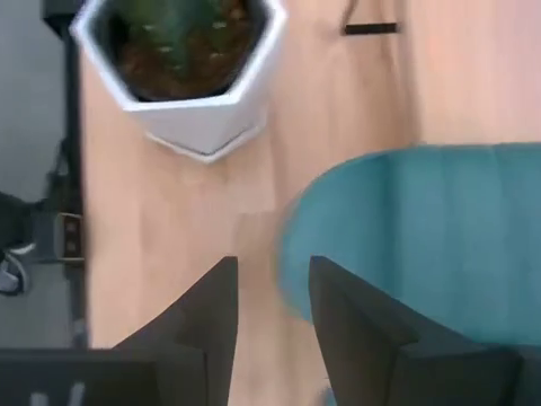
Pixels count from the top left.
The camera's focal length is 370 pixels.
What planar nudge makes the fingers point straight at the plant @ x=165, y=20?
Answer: Correction is 0.057 m to the left and 0.082 m up.
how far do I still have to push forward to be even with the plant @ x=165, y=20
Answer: Approximately 0.151 m.
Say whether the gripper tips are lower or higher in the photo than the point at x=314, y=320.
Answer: In the photo, the gripper tips appear higher than the point at x=314, y=320.
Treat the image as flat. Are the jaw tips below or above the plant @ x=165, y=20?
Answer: In the image, the jaw tips are below the plant @ x=165, y=20.
